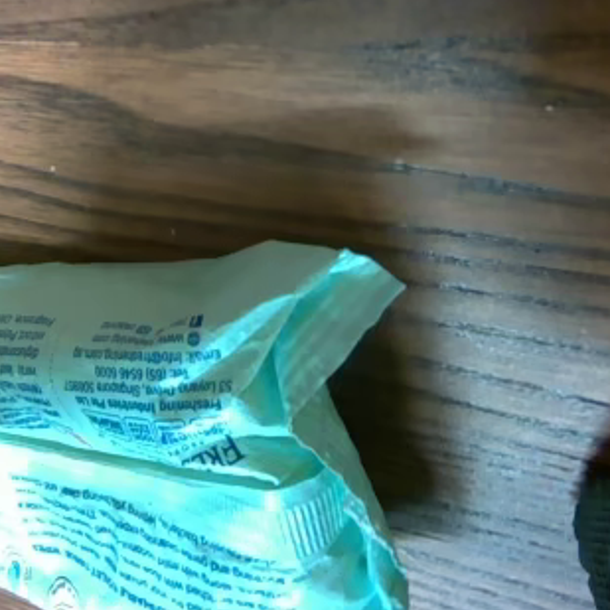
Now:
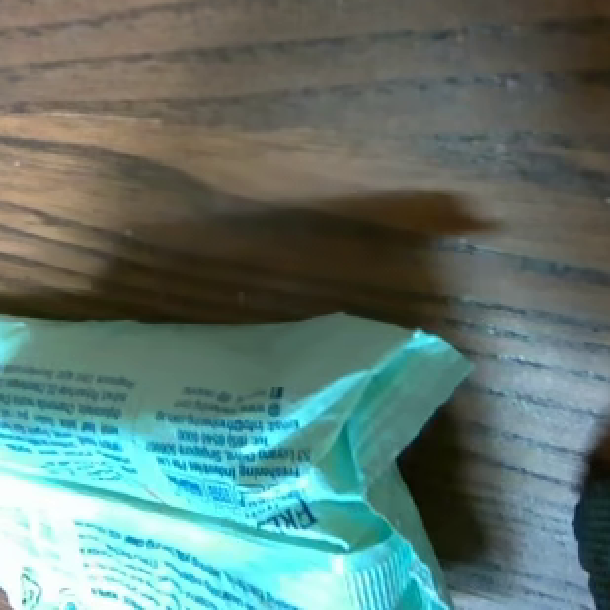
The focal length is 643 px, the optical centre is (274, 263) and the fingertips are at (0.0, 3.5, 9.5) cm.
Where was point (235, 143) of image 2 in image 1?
[156, 64]
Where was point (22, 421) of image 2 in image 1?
out of view
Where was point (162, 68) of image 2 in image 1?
out of view
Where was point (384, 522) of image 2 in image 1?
[314, 455]
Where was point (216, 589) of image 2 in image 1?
[151, 536]
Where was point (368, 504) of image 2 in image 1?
[295, 436]
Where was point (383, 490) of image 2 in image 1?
[312, 421]
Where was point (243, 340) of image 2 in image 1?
[171, 275]
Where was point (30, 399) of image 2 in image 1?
out of view
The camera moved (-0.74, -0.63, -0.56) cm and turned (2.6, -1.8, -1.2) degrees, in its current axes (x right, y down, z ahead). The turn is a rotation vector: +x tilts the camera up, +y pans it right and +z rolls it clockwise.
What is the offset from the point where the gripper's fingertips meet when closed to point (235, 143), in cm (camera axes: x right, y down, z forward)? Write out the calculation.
Match in image 1: (156, 64)
Lens distortion: small
Without the rotation = (156, 64) rotated by (-2.6, 1.8, 1.2) degrees = (182, 94)
Disparity in x = 182 - 235 = -53 px
Pixels from centre = 182 - 274 = -92 px
Depth = (focal length * move right - pixels from centre * move ahead) / disparity = (643 * (-0.74) - (-92) * (-0.56)) / (-53) = (-475.82 - 51.52) / (-53) = -527.34 / (-53) = 9.9 cm
Right of the camera = (x - centre x) * depth / focal length = (235 - 274) * 9.9 / 643 = -0.6 cm
Down from the camera = (y - centre y) * depth / focal length = (143 - 263) * 9.9 / 643 = -1.8 cm
From the fingertips = (right, down, depth) - fingertips = (-0.6, -1.8, 9.9) - (0.0, 3.5, 9.5) = (-0.6, -5.3, 0.4) cm
Between the fingers? no
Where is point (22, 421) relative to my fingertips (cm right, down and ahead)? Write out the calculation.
Match in image 1: out of view, so can't triangulate
Depth ~ 10.6 cm
Right of the camera = (x - centre x) * depth / focal length = (22 - 274) * 10.6 / 643 = -4.2 cm
Down from the camera = (y - centre y) * depth / focal length = (421 - 263) * 10.6 / 643 = 2.6 cm
From the fingertips = (right, down, depth) - fingertips = (-4.2, 2.6, 10.6) - (0.0, 3.5, 9.5) = (-4.2, -0.9, 1.1) cm
Between the fingers? maybe
